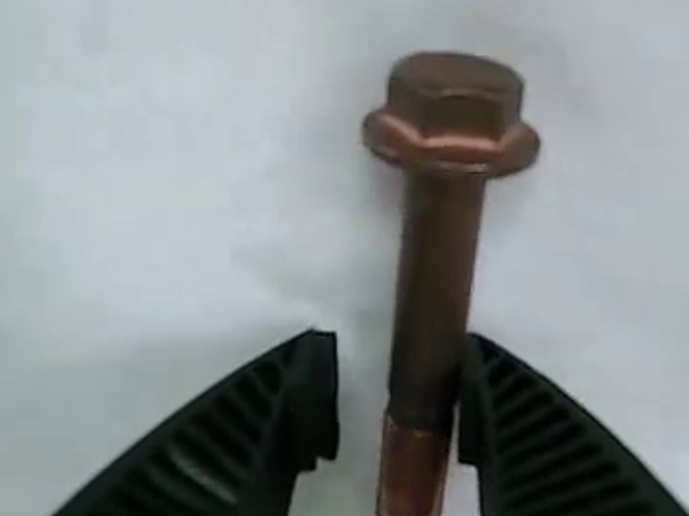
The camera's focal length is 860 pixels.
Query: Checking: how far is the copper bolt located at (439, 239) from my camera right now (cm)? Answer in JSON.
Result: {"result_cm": 11.1}
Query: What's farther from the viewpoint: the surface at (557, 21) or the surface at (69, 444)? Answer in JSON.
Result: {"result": "surface at (69, 444)"}
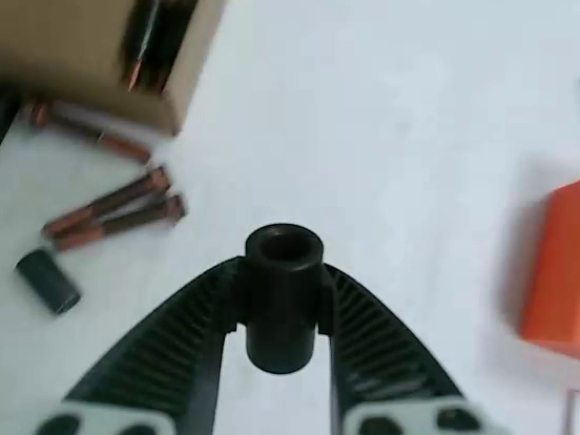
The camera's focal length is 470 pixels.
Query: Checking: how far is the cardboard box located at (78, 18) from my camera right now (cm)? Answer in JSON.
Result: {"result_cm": 29.3}
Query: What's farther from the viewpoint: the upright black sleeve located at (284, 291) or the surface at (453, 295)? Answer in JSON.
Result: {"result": "surface at (453, 295)"}
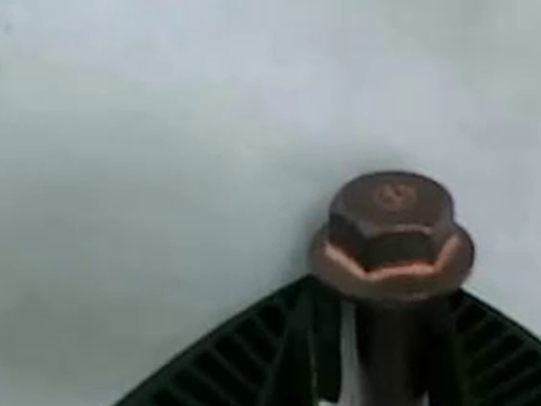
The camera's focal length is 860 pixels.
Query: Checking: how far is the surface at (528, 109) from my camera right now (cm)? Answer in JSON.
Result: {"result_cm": 11.8}
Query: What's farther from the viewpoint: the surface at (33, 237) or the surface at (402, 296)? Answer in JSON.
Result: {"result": "surface at (33, 237)"}
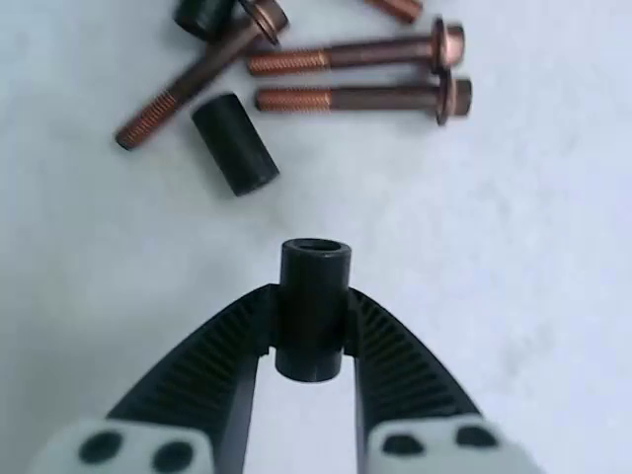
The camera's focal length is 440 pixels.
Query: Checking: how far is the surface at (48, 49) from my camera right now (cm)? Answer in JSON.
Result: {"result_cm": 16.9}
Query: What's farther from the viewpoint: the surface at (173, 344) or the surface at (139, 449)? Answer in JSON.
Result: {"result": "surface at (173, 344)"}
